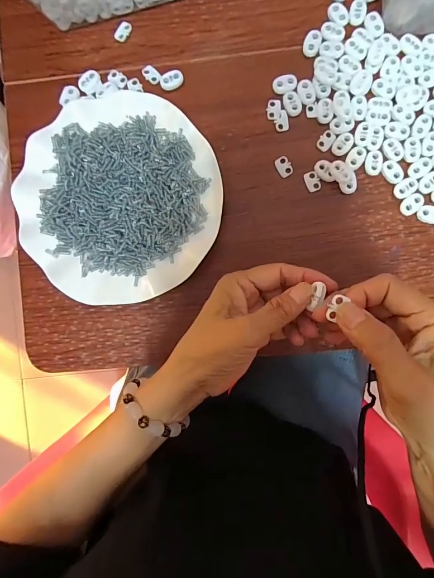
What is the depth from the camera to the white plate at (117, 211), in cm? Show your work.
Edges: (117, 91), (117, 305)
True span across the view ≈ 20.2 cm
Span in the image = 305 − 91 = 214 px
Focal length ≈ 330 px
Distance from the camera = focal length × true span ÷ span in the image = 330 × 20.2 ÷ 214 = 31.1 cm
